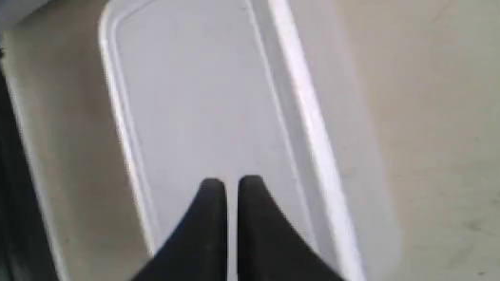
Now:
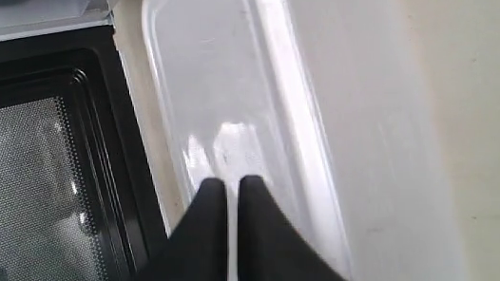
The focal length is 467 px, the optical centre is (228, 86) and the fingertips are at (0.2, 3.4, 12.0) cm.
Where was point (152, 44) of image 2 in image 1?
[110, 47]
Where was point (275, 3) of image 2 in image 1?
[280, 0]
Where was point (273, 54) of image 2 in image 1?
[281, 41]
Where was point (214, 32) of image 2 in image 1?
[203, 29]
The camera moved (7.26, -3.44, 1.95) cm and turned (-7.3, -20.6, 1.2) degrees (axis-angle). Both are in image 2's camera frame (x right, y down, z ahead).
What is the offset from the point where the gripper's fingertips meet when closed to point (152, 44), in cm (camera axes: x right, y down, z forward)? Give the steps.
In image 1: (110, 47)
Lens distortion: small
Without the rotation = (110, 47) rotated by (7.3, 20.6, -1.2) degrees = (279, -12)
Parallax in x = 279 - 152 = 127 px
Pixels from centre = 279 - 228 = 51 px
Depth = (focal length * move right - pixels from centre * move ahead) / parallax = (467 * 7.26 - 51 * 1.95) / 127 = (3390.42 - 99.45) / 127 = 3290.97 / 127 = 25.9 cm
Right of the camera = (x - centre x) * depth / focal length = (152 - 228) * 25.9 / 467 = -4.2 cm
Down from the camera = (y - centre y) * depth / focal length = (44 - 86) * 25.9 / 467 = -2.3 cm
From the fingertips = (right, down, depth) - fingertips = (-4.2, -2.3, 25.9) - (0.2, 3.4, 12.0) = (-4.4, -5.7, 13.9) cm
Between the fingers? no
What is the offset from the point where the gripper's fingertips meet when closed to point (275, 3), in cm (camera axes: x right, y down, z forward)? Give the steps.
In image 1: (280, 0)
Lens distortion: small
Without the rotation = (280, 0) rotated by (7.3, 20.6, -1.2) degrees = (468, -81)
Parallax in x = 468 - 275 = 193 px
Pixels from centre = 468 - 228 = 240 px
Depth = (focal length * move right - pixels from centre * move ahead) / parallax = (467 * 7.26 - 240 * 1.95) / 193 = (3390.42 - 468) / 193 = 2922.42 / 193 = 15.1 cm
Right of the camera = (x - centre x) * depth / focal length = (275 - 228) * 15.1 / 467 = 1.5 cm
Down from the camera = (y - centre y) * depth / focal length = (3 - 86) * 15.1 / 467 = -2.7 cm
From the fingertips = (right, down, depth) - fingertips = (1.5, -2.7, 15.1) - (0.2, 3.4, 12.0) = (1.3, -6.1, 3.1) cm
Between the fingers? no
